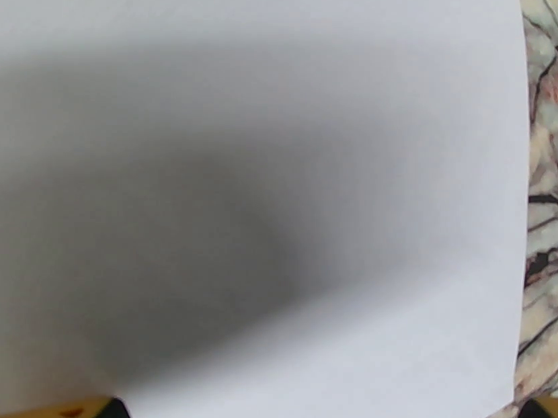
From where the fingers are now, what move reaches the napkin at <236, 80>? Give all three directions. Answer in a sentence.
You'd move 13 mm to the left, 64 mm up and 40 mm forward.
